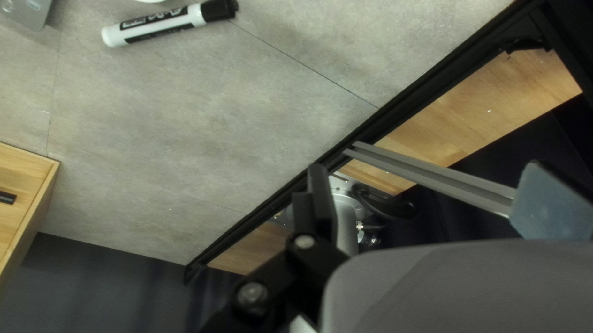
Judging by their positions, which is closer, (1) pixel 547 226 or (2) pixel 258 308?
(2) pixel 258 308

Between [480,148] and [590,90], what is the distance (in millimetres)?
222

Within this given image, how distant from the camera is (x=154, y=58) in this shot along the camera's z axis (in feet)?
1.082

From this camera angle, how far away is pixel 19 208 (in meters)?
0.425

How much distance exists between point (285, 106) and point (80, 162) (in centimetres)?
31.7

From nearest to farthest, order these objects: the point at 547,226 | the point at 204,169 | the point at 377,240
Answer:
1. the point at 547,226
2. the point at 204,169
3. the point at 377,240

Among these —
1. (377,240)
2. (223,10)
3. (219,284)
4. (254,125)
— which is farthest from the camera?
(219,284)

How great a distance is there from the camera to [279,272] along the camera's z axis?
10.2 centimetres

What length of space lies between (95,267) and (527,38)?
82.6 centimetres

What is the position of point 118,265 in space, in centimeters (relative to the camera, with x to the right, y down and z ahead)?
(-39.0, 21.9, 75.4)

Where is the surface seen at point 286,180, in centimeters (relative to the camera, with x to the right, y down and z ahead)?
(-1.4, 2.0, 49.0)

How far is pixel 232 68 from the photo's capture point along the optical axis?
33.5cm

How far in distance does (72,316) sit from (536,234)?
81.0cm

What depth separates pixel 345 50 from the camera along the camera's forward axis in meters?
0.310

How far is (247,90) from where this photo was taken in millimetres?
356

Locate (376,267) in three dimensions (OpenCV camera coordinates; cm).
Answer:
(1.8, 2.3, 7.7)

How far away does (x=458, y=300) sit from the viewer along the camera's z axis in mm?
69

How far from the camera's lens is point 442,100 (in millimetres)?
364

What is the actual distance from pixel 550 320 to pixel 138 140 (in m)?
0.448

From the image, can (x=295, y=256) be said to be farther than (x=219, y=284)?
No

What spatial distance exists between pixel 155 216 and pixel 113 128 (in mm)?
235

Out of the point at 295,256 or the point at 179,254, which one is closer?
the point at 295,256

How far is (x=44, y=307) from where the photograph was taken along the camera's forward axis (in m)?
0.662
